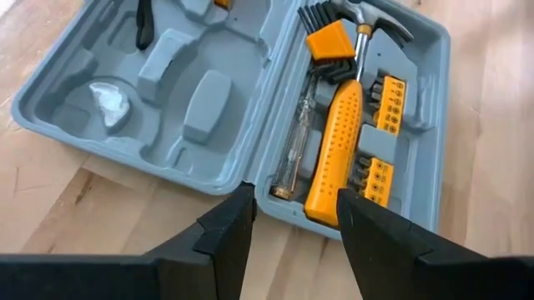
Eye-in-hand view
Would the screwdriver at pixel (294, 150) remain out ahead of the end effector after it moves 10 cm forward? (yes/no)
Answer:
no
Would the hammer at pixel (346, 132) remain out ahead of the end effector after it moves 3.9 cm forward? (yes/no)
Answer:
yes
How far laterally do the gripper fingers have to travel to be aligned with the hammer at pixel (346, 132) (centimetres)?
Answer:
right 4.3
